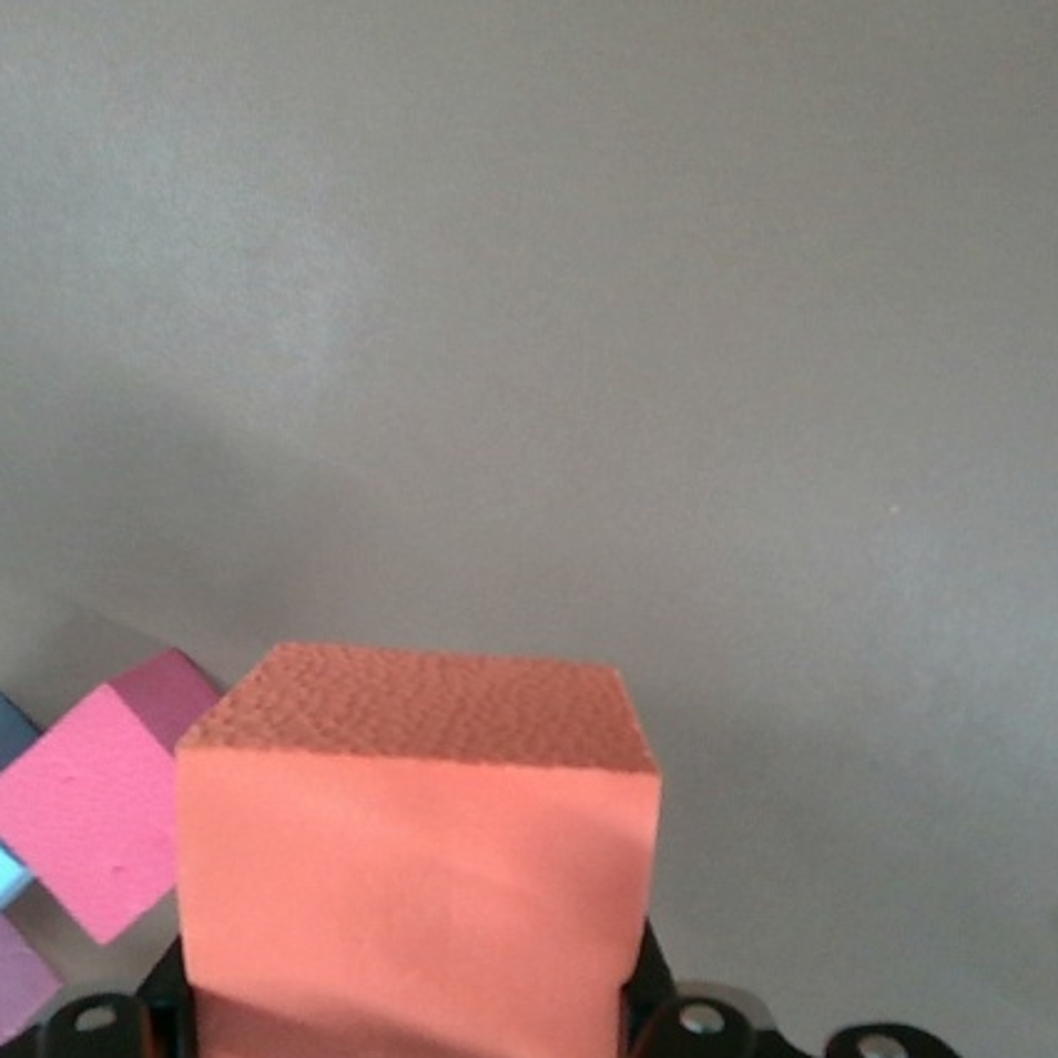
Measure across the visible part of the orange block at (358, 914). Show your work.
Actual size ≈ 5.7 cm
Opposite edges: (182, 914), (643, 914)
Size in pixels = 643 - 182 = 461 px
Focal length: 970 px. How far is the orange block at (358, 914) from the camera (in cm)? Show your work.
Depth = focal length × actual size / size in pixels = 970 × 5.7 / 461 = 12.0 cm
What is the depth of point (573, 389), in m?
0.322
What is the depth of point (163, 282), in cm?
32.2
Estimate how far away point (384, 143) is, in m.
0.312
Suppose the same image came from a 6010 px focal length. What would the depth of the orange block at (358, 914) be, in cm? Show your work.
Depth = focal length × actual size / size in pixels = 6010 × 5.7 / 461 = 74.3 cm
